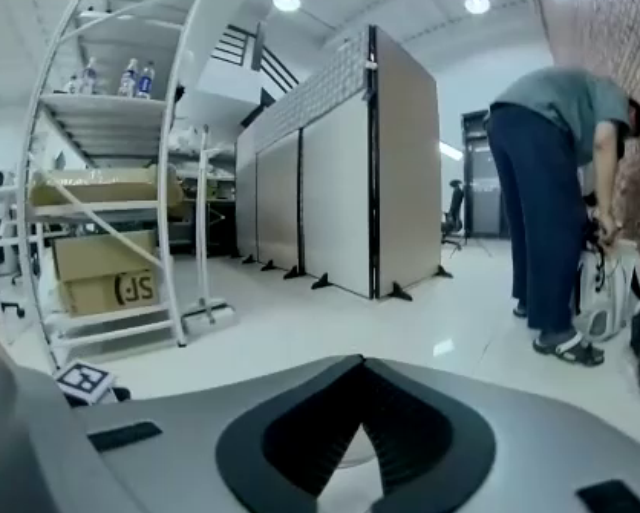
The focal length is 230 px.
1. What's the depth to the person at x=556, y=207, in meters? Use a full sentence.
The distance from the camera to the person at x=556, y=207 is 0.48 meters.
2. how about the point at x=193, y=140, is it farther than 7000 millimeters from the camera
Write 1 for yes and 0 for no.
0
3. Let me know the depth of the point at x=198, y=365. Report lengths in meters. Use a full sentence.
In this image, the depth of the point at x=198, y=365 is roughly 0.78 meters.
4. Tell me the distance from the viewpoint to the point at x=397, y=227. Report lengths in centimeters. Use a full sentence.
From where the picture was taken, the point at x=397, y=227 is about 133 centimeters away.
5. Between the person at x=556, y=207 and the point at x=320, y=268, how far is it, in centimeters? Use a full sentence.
The direct distance between the point at x=320, y=268 and the person at x=556, y=207 works out to 149 centimeters.
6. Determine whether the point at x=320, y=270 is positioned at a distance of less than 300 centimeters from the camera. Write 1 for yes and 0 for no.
1
